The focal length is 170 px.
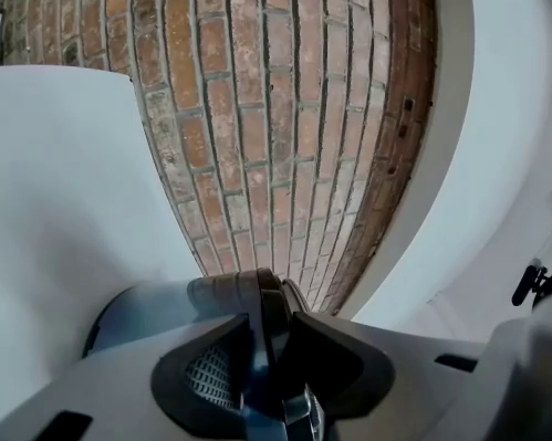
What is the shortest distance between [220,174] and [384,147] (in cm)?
42.5

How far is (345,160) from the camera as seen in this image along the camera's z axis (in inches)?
15.57

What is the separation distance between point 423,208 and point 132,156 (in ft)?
2.250

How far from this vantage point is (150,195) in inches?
10.86

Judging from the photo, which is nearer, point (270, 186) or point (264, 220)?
point (270, 186)

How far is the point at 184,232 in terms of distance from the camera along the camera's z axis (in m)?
0.407

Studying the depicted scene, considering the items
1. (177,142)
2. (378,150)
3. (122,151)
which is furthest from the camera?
(378,150)

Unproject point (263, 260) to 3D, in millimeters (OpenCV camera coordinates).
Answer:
(-40, 132, 540)

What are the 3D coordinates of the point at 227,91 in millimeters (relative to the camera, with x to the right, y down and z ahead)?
(-86, -238, 258)

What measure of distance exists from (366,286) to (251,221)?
24.17 inches

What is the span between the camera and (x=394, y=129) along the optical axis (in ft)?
1.204

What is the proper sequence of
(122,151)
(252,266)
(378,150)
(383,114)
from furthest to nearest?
(252,266), (378,150), (383,114), (122,151)

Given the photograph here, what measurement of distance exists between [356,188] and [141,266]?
53.2 centimetres

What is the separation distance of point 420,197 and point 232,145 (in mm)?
518

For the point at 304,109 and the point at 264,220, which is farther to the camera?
the point at 264,220

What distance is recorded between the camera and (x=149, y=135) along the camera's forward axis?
0.856ft

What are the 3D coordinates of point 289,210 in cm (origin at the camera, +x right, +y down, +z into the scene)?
(3.5, -2.7, 44.6)

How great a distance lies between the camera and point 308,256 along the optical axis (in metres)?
0.584

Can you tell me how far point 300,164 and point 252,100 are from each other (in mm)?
170

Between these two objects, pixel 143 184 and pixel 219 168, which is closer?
pixel 143 184

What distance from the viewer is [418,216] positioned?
1.355 feet

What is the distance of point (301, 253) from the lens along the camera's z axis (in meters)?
0.565

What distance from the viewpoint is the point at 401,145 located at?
0.396 m
